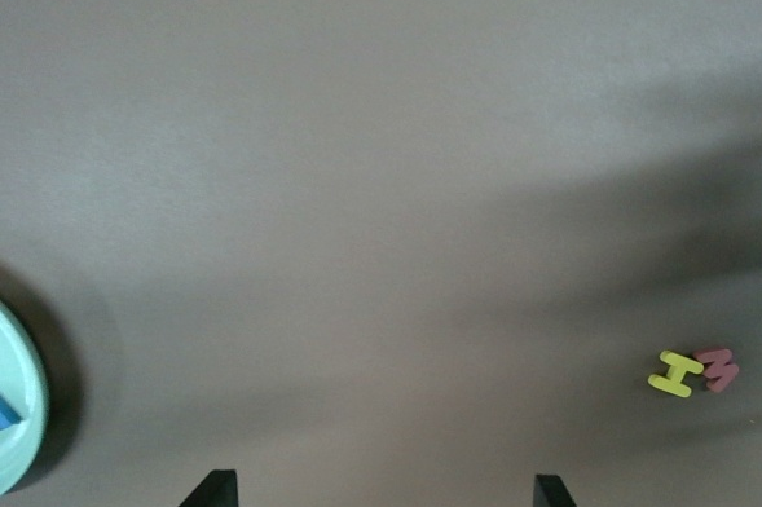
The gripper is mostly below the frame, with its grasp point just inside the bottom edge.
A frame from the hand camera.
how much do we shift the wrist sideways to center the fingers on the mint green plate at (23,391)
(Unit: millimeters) left: 274 mm
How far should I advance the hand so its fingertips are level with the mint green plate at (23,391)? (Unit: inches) 7.6 in
